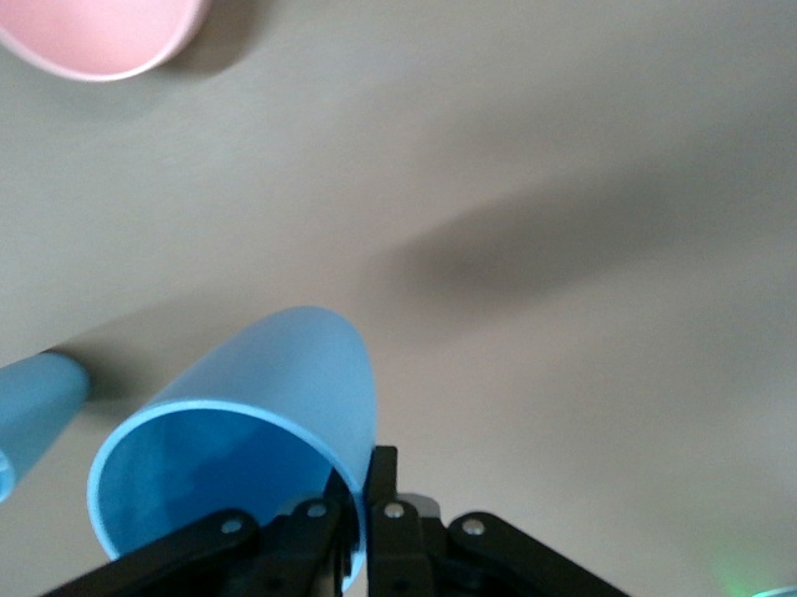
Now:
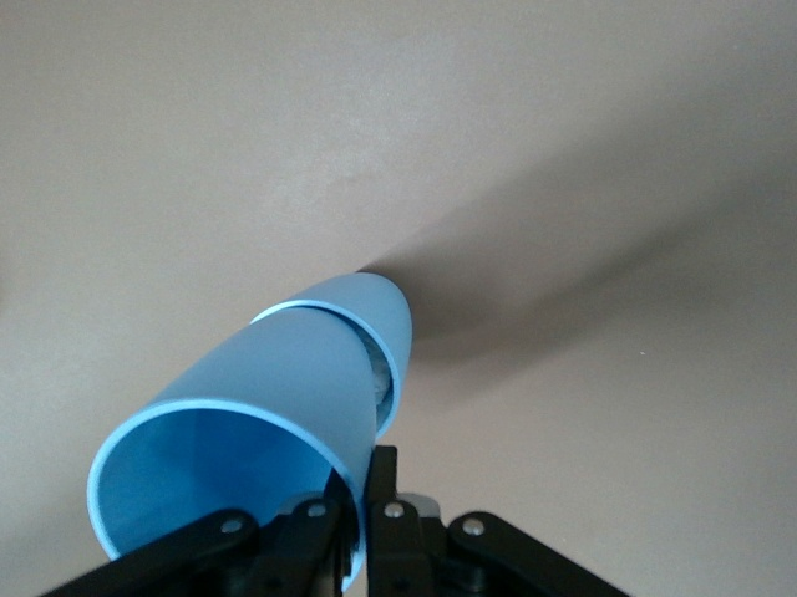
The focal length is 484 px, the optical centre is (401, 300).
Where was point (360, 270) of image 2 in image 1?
[47, 351]
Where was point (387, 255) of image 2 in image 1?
[67, 344]
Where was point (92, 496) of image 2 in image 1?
moved
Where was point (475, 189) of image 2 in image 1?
[127, 309]
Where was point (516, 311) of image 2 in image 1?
hidden
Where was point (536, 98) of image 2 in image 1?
[163, 257]
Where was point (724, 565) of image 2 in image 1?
hidden
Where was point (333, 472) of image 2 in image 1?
on the gripper
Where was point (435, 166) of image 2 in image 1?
[95, 289]
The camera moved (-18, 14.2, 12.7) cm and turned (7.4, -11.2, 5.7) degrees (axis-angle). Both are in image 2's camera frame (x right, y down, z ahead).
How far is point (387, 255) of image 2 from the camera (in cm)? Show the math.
In image 1: (67, 344)
Lens distortion: small
Corrected for the turn = (67, 344) rotated by (-7.4, 11.2, -5.7) degrees = (194, 426)
Parallax in x = 194 - 387 = -193 px
Pixels from centre = 194 - 401 = -207 px
Depth = (focal length * move right - pixels from centre * move ahead) / parallax = (484 * (-18) - (-207) * 12.7) / (-193) = (-8712 - (-2628.9)) / (-193) = -6083.1 / (-193) = 31.5 cm
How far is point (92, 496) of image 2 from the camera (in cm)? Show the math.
In image 1: it moved, so can't triangulate
Depth: about 13.2 cm
